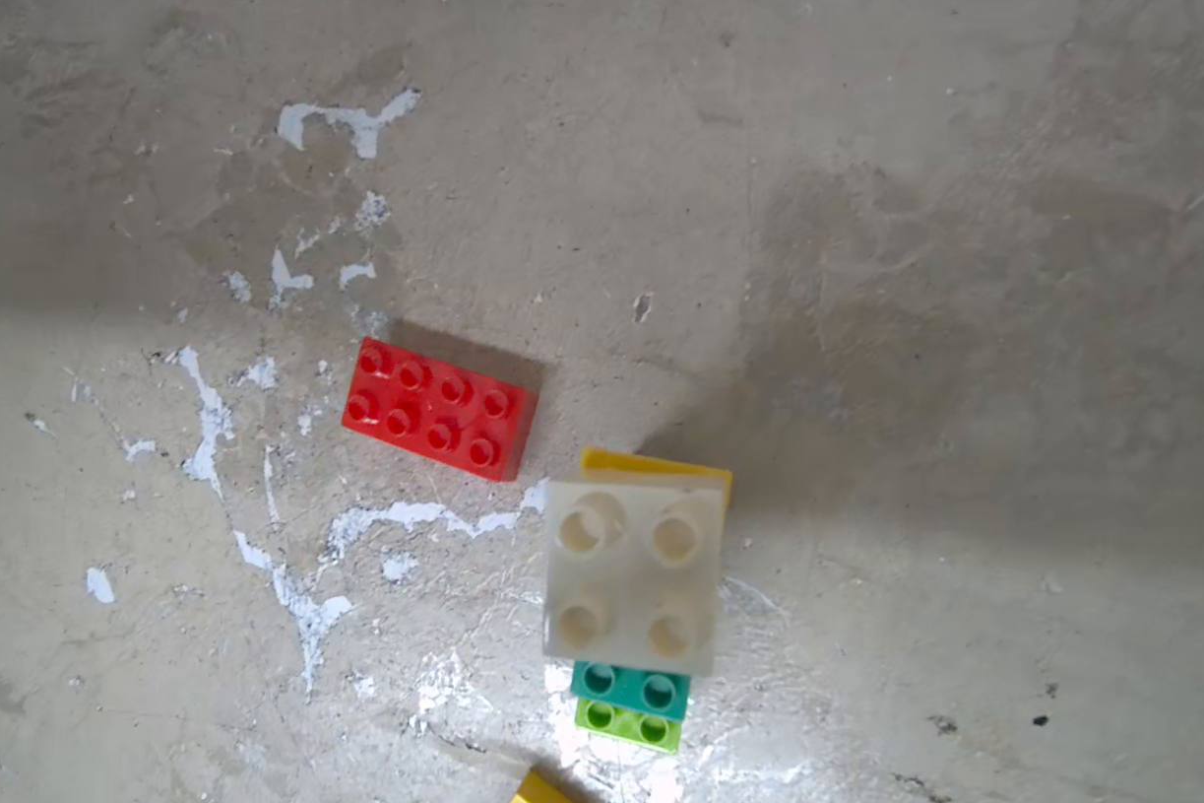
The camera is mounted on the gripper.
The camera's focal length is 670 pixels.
Q1. What's the depth to the red lego brick located at [426, 407]?
A1. The distance between the lens and the red lego brick located at [426, 407] is 23.4cm.

Q2. Set the gripper width for the red lego brick located at [426, 407]: how wide is it?
A2. The span of the red lego brick located at [426, 407] from edge to edge is 3.0cm.

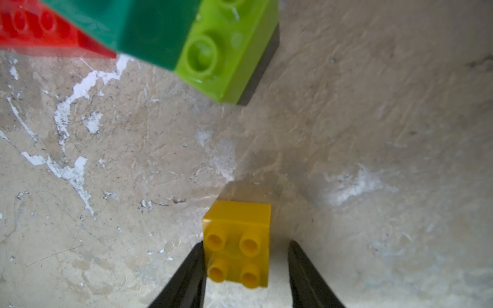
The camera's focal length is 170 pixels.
Q3. What's the depth to the red lego brick located at [40, 37]?
A3. The distance between the lens and the red lego brick located at [40, 37] is 8.3cm.

Q4. Set the gripper width for the yellow brick located at [235, 222]: how wide is it?
A4. The span of the yellow brick located at [235, 222] from edge to edge is 3.1cm.

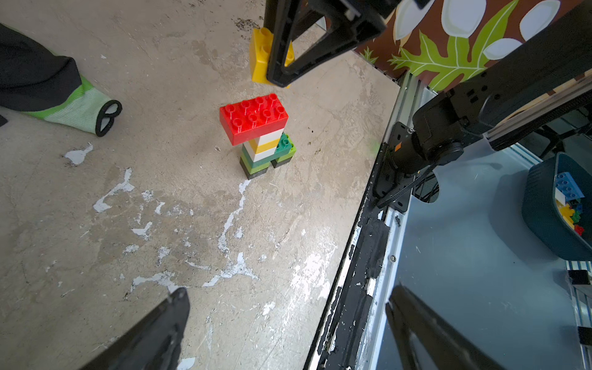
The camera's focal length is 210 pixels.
Q5. What's the depth to the red lego brick located at [249, 118]?
A5. The distance between the lens and the red lego brick located at [249, 118] is 20.2cm.

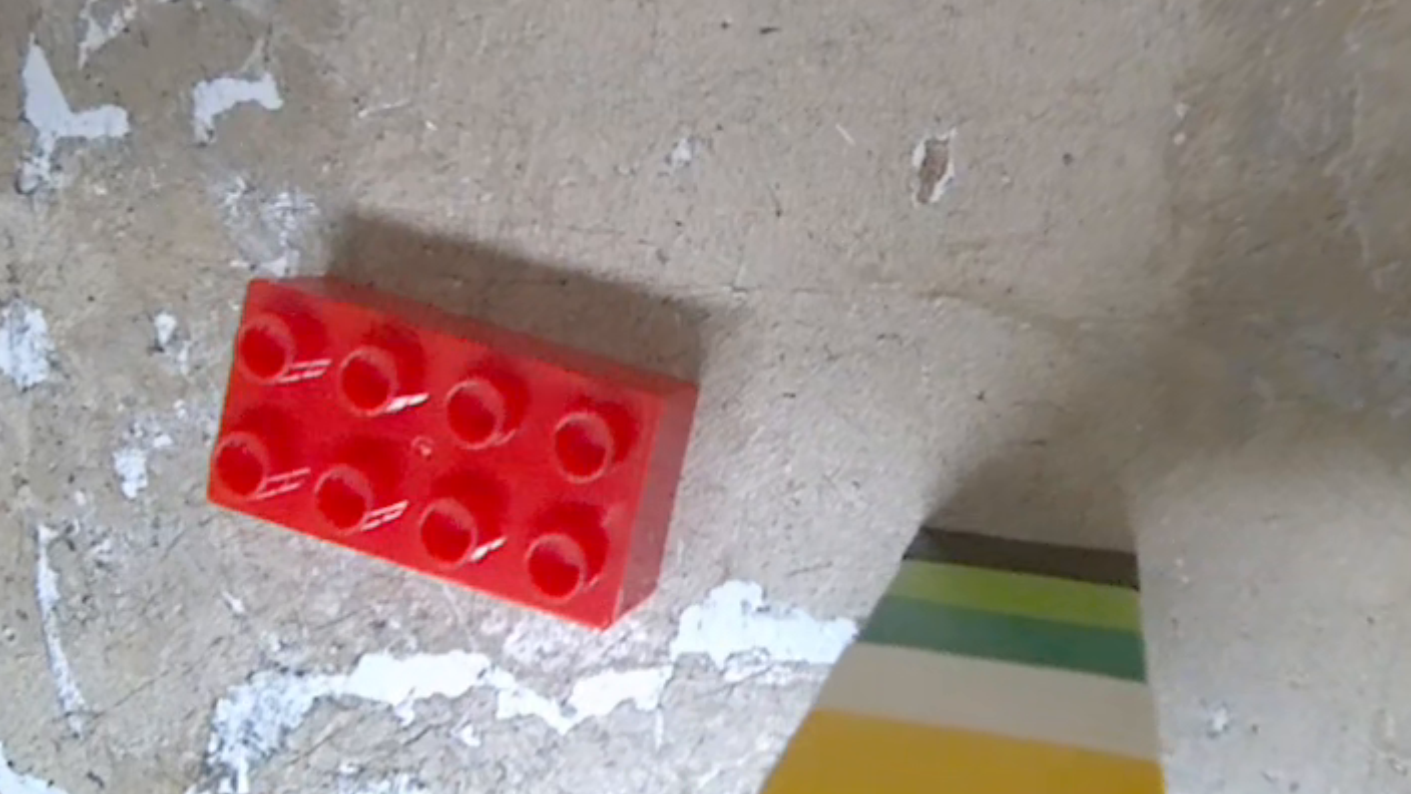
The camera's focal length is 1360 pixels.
Q6. What's the depth to the red lego brick located at [423, 440]?
A6. The distance between the lens and the red lego brick located at [423, 440] is 19.2cm.

